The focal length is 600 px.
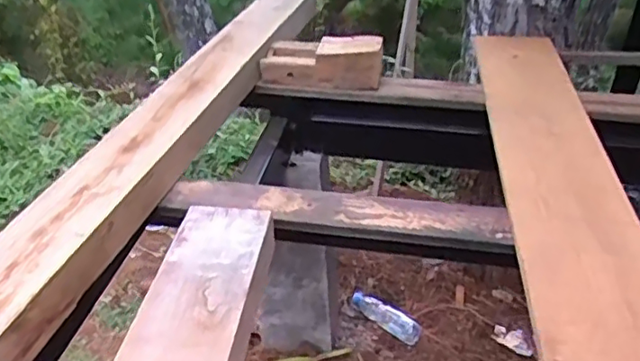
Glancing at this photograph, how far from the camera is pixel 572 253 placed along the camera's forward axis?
0.885 m

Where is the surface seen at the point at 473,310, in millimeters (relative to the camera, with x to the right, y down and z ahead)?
(514, 433, 2018)

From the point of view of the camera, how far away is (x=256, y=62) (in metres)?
1.372

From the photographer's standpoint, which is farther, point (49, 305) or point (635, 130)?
point (635, 130)

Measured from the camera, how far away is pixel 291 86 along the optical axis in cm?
138.6

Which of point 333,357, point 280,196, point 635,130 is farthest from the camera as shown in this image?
point 333,357

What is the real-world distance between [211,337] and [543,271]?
0.470 m

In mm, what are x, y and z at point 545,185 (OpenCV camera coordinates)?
(374, 7, 1005)

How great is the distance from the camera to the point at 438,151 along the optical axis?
4.716 feet

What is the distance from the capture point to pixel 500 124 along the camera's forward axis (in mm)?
1106

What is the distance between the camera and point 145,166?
965 millimetres

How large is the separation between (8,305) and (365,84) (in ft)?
2.926

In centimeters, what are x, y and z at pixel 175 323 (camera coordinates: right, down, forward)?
(-16.6, 16.5, 69.3)

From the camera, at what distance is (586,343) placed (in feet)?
2.465

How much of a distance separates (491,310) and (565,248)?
1222 millimetres

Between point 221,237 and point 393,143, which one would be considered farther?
point 393,143

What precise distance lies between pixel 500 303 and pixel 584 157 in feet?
3.532

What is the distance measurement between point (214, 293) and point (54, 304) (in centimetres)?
21.6

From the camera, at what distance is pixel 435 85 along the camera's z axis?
52.82 inches

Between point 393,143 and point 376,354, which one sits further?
point 376,354

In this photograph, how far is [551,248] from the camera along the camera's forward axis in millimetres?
890

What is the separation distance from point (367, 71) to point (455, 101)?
0.206m

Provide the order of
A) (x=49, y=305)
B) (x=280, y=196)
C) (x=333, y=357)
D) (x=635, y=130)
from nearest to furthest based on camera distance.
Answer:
(x=49, y=305)
(x=280, y=196)
(x=635, y=130)
(x=333, y=357)
